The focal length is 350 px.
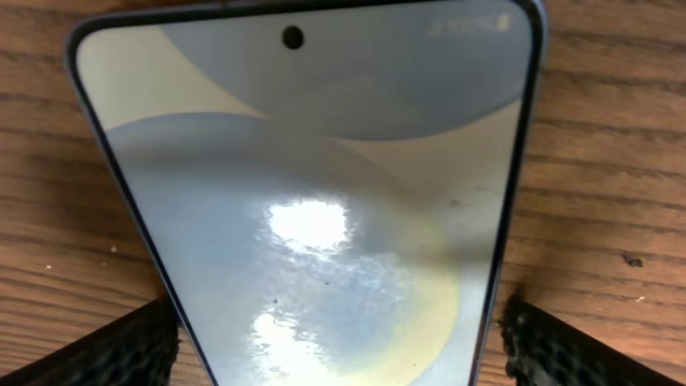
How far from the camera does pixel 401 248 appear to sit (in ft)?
0.259

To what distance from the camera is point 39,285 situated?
0.092m

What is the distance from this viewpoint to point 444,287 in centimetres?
8.6

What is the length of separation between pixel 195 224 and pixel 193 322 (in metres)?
0.034

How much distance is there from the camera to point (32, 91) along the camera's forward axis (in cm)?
6.5

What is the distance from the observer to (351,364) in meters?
0.100

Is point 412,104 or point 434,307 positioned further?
point 434,307

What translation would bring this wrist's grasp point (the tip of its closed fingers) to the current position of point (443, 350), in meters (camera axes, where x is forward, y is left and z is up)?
(0.003, -0.029, -0.010)

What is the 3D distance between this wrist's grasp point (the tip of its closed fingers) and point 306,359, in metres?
0.017

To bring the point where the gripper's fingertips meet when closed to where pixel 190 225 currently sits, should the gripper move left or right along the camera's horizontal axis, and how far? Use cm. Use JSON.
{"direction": "left", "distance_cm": 3.3}

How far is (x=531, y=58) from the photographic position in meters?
0.061

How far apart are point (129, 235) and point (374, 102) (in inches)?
2.57

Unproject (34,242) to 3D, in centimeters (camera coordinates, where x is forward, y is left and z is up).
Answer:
(8.4, 7.5, -1.2)

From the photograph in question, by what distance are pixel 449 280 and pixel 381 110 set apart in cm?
4.6

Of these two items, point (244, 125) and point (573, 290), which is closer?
point (244, 125)

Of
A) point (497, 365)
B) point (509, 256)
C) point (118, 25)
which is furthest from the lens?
point (497, 365)

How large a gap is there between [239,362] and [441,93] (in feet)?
0.302

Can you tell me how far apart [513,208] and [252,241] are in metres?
0.059

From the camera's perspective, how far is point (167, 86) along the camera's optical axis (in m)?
0.061

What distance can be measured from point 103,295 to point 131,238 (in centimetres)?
2.4

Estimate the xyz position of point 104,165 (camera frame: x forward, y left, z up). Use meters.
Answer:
(0.073, 0.050, 0.006)

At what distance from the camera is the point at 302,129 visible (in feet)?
0.213

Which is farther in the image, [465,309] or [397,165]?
[465,309]

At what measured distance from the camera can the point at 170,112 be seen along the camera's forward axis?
64 mm

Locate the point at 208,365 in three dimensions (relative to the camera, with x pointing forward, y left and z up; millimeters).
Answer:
(105, 41, -52)

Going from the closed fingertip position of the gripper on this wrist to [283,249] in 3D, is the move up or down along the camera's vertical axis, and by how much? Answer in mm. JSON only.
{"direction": "up", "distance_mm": 21}

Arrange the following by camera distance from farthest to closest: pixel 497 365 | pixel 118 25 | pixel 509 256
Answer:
pixel 497 365 > pixel 509 256 > pixel 118 25
